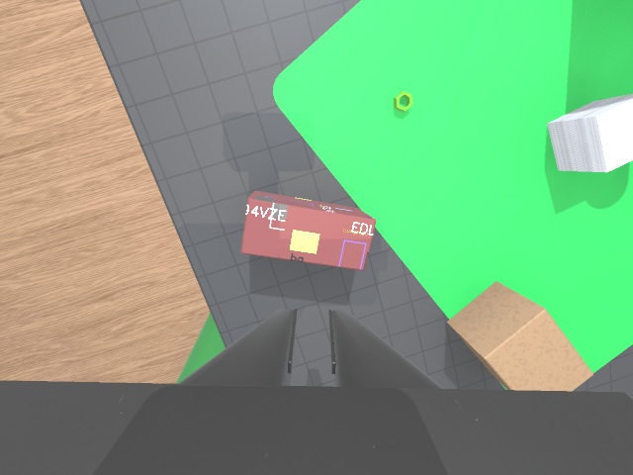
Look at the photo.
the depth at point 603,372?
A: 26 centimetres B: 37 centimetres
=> A
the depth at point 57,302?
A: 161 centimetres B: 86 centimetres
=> B
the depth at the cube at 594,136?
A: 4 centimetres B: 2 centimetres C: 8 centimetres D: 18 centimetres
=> D
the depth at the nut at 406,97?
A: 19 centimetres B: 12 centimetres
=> A
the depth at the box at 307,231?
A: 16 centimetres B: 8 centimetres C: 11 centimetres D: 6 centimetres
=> A
